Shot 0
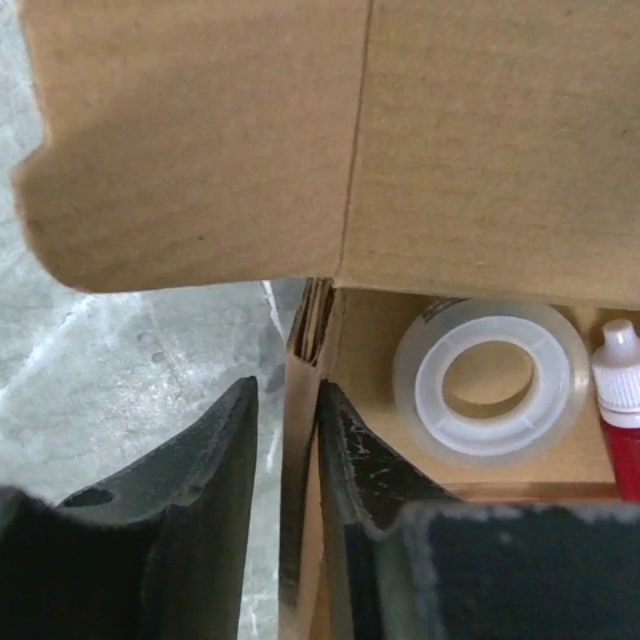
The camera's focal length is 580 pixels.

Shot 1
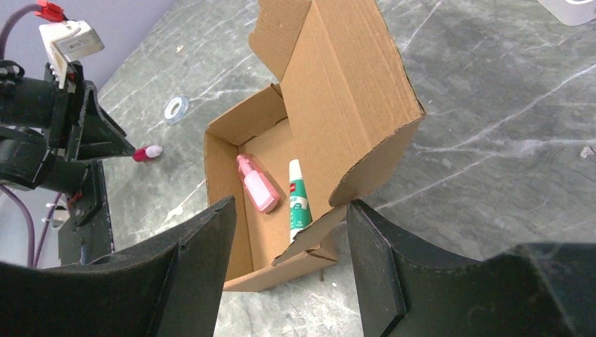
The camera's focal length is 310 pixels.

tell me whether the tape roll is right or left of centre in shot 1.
left
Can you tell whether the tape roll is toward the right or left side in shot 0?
right
